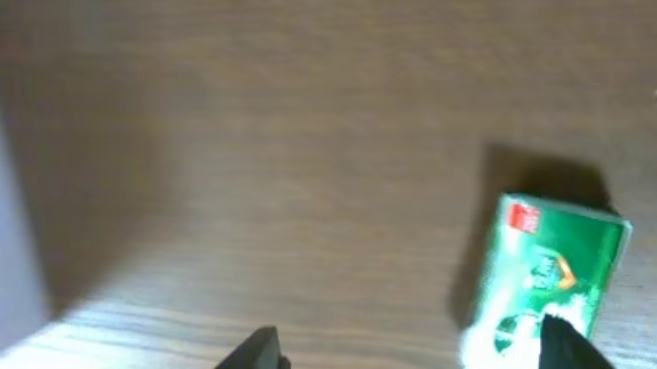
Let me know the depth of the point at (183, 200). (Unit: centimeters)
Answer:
30.0
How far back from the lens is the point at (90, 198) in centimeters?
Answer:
31.8
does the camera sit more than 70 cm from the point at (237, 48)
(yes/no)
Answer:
No
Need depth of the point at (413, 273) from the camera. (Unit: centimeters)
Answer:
26.8
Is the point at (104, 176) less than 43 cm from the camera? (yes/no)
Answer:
Yes
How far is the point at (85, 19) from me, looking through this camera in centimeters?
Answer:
29.7
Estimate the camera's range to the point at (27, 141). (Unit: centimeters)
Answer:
32.4
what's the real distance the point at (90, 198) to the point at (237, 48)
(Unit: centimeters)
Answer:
12.8
